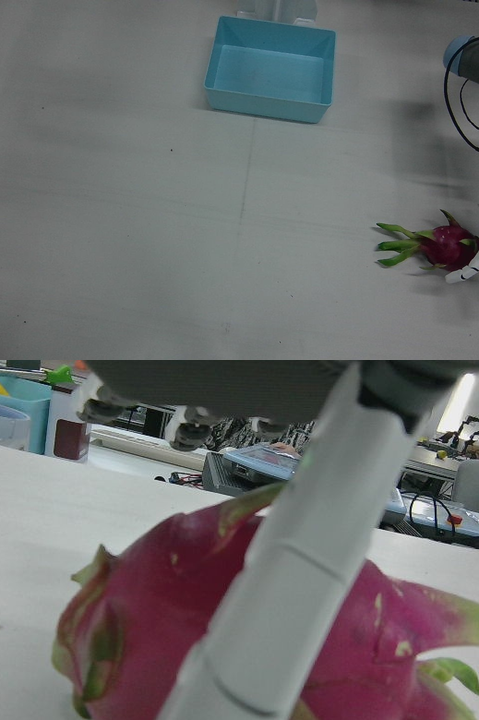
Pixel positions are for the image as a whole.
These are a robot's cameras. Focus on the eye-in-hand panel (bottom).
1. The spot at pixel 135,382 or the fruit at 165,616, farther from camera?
fruit at 165,616
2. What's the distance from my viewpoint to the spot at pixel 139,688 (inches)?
4.8
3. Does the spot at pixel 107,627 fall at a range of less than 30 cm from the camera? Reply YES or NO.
YES
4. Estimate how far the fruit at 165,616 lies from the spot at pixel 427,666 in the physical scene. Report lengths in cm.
12.1
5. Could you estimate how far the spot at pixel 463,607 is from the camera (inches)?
6.0
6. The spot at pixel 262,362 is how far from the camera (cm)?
8.2
